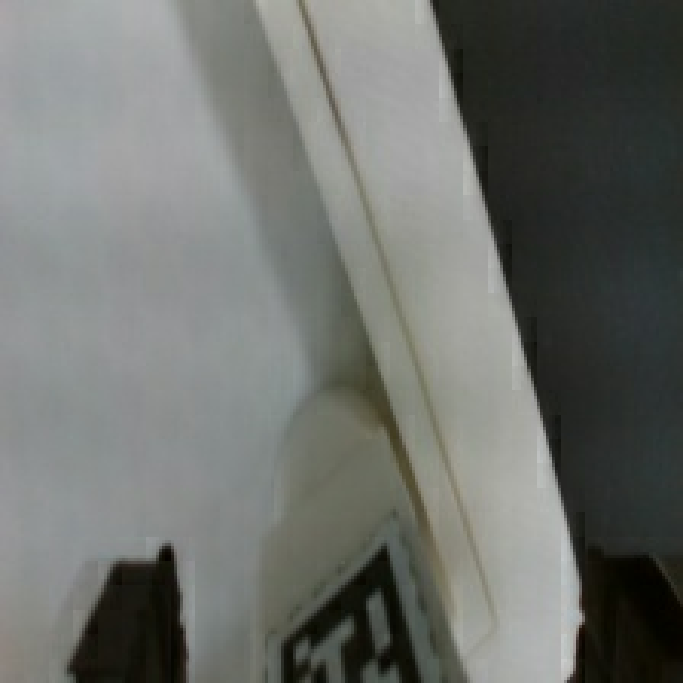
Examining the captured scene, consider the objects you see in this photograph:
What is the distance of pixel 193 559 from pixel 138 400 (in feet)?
0.09

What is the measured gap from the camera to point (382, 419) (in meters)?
0.12

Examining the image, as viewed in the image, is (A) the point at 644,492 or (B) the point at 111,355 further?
(A) the point at 644,492

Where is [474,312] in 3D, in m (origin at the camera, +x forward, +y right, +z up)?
(0.104, 0.028, 0.003)

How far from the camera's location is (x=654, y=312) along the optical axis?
0.14 m

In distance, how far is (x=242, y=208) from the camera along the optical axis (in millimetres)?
117

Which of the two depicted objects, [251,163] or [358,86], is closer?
[358,86]

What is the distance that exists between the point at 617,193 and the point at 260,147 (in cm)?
9.8

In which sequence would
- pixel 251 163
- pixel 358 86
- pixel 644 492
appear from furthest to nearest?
pixel 644 492 > pixel 251 163 > pixel 358 86

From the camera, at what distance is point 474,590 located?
0.11 m

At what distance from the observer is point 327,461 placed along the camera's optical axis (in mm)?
113

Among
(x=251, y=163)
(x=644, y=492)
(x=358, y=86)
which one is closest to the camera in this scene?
(x=358, y=86)

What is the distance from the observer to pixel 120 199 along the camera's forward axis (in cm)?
11.3

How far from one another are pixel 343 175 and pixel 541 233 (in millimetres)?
67

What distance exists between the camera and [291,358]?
125mm

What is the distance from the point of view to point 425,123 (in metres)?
0.10

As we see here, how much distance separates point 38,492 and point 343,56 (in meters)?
0.10

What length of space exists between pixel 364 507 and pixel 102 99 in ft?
0.26

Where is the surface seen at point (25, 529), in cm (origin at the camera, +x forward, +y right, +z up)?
(12.2, -8.1, -2.7)

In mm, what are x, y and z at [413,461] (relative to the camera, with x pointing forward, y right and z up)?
(106, 15, -16)

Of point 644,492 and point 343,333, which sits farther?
point 644,492

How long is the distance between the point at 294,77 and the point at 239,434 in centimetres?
5.8

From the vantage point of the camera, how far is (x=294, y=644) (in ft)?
0.27
